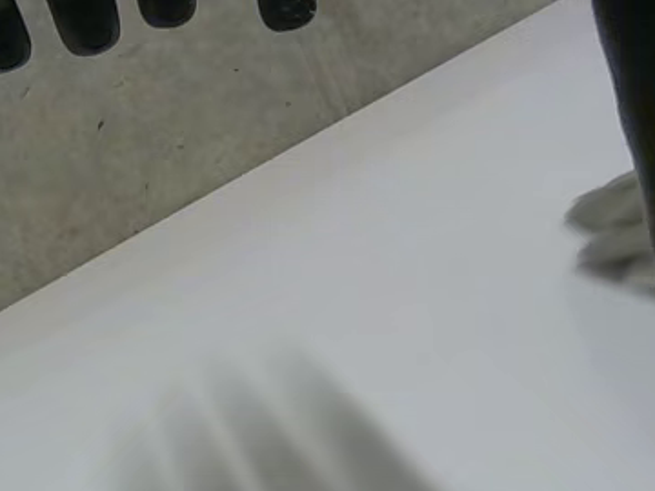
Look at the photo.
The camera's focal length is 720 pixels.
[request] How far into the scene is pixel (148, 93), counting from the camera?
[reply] 0.620 m
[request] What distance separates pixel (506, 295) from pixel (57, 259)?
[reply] 0.434 m
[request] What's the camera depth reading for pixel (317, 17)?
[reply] 0.665 m
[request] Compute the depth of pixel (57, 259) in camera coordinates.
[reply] 0.620 m
